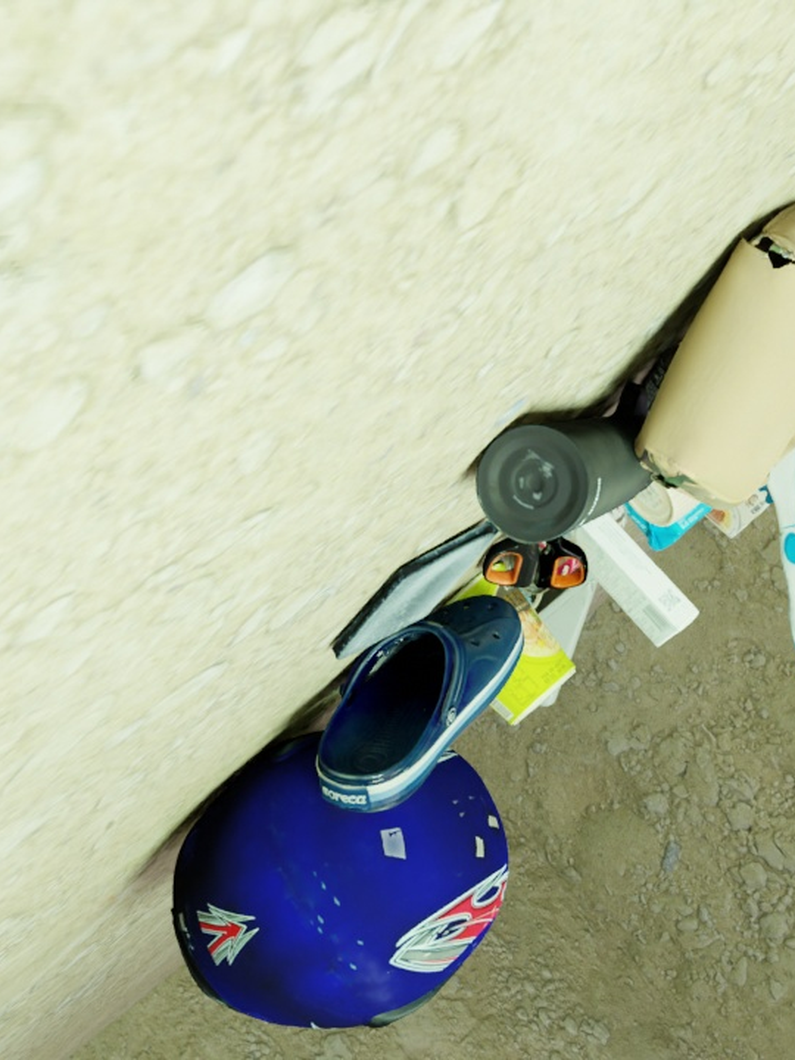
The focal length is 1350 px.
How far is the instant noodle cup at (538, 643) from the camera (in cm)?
124.8
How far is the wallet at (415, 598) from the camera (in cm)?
95.2
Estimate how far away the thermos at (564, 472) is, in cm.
87.7
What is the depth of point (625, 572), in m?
1.136
